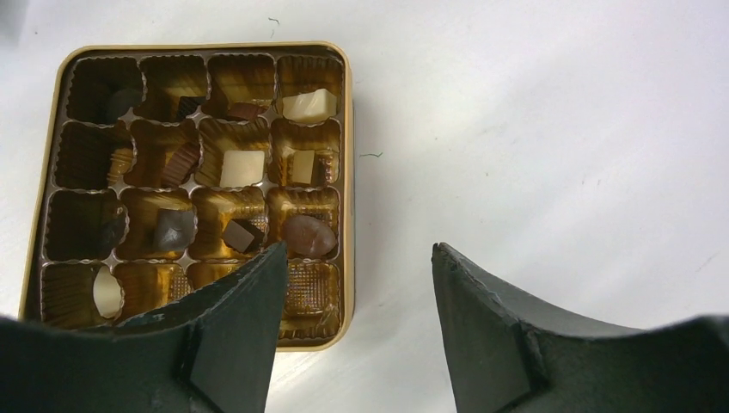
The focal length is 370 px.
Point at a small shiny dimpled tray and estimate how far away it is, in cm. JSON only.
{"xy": [143, 178], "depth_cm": 22.8}
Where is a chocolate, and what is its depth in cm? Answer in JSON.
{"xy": [307, 234], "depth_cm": 23.7}
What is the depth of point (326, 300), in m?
0.244
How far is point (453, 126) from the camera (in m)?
0.274
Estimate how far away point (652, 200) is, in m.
0.262
